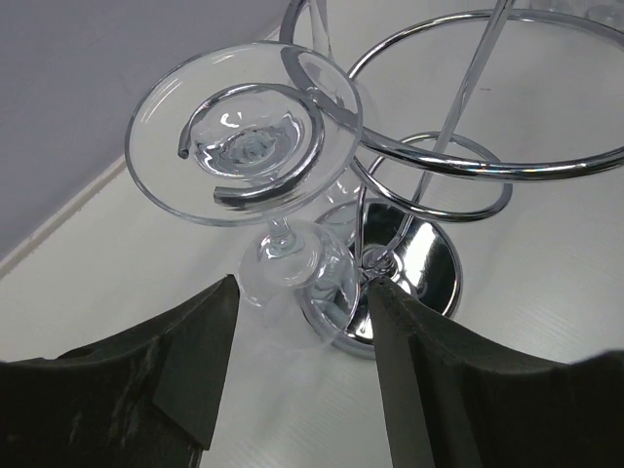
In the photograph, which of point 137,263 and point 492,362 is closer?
point 492,362

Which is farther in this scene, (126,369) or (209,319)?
(209,319)

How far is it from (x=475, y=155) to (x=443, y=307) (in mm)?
185

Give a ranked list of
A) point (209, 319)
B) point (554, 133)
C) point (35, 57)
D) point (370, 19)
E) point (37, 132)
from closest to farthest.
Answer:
1. point (209, 319)
2. point (35, 57)
3. point (37, 132)
4. point (554, 133)
5. point (370, 19)

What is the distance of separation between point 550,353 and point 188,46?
46.4 centimetres

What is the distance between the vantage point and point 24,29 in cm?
27.7

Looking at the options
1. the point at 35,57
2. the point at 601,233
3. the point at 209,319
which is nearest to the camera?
the point at 209,319

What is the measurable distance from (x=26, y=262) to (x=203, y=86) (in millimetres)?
339

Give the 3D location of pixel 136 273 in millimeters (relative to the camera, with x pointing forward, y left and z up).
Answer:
(350, 163, -32)

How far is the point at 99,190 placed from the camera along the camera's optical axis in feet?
1.288

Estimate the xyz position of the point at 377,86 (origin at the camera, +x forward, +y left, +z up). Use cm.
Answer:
(45.5, -7.6, 18.2)

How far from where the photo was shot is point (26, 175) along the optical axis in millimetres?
337

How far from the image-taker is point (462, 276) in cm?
33.4

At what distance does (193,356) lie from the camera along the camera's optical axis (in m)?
0.097

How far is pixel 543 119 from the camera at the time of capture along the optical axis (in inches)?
16.89

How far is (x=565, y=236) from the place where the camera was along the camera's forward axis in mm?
362

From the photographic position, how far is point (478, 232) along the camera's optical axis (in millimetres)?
365

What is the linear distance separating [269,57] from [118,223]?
30.9 centimetres

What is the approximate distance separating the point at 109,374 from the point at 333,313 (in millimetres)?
259

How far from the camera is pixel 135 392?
0.226ft

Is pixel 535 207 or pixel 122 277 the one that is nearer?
pixel 122 277

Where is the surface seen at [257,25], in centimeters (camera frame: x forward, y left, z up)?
(48.5, 7.3, 27.3)

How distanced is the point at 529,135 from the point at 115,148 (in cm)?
45.2
